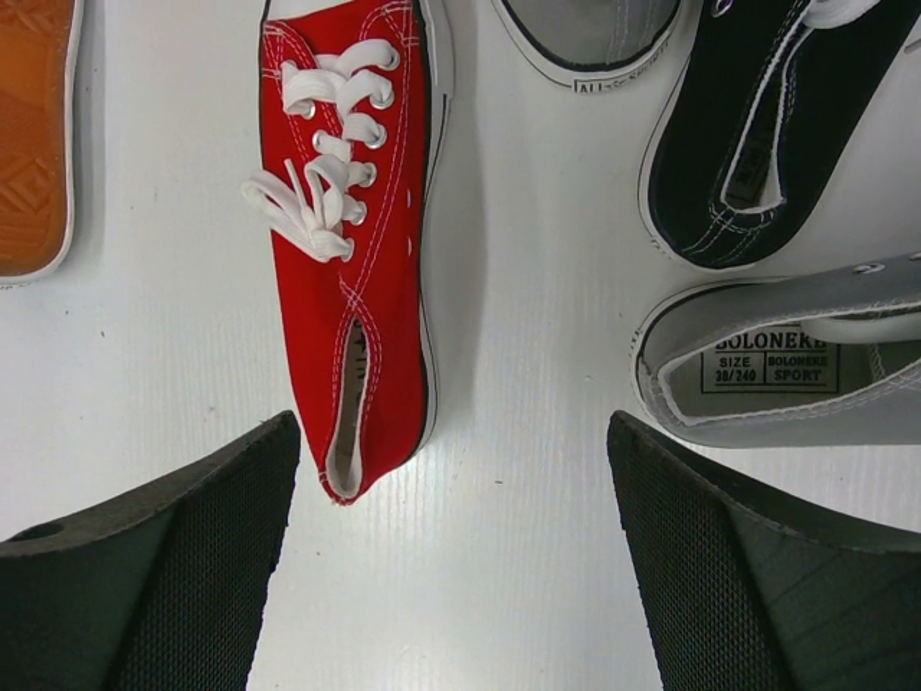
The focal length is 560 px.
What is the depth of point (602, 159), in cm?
24.5
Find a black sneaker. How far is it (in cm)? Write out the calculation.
Position in the image: (782, 78)
Opposite edges: (679, 83), (844, 147)
Apparent size = sqrt((844 - 679)^2 + (147 - 83)^2) = 177 px
Real size: about 6.1 cm
Distance = focal length * real size / apparent size = 560 * 6.1 / 177 = 19.3 cm
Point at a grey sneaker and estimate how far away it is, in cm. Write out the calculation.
Position in the image: (808, 360)
Opposite edges: (775, 281), (779, 445)
Apparent size = sqrt((779 - 775)^2 + (445 - 281)^2) = 164 px
Real size: about 5.8 cm
Distance = focal length * real size / apparent size = 560 * 5.8 / 164 = 19.8 cm
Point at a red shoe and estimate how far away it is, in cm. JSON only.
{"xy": [356, 71], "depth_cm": 22.2}
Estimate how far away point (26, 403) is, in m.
0.344
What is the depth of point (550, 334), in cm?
25.8
